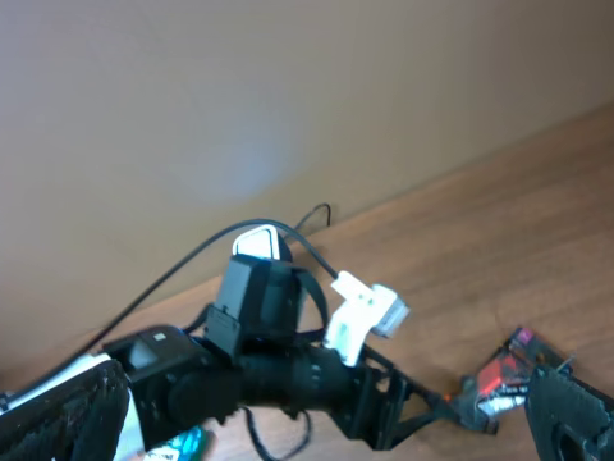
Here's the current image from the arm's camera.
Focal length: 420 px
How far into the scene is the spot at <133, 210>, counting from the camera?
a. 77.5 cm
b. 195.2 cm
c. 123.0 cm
a
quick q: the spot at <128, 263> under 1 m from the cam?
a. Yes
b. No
a
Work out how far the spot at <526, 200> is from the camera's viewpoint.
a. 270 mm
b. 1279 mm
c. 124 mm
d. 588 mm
d
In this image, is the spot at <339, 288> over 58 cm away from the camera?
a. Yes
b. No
b
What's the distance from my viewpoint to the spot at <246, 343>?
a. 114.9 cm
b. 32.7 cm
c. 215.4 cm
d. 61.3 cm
b
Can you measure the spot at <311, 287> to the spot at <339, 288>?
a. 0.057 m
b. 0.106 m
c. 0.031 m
a
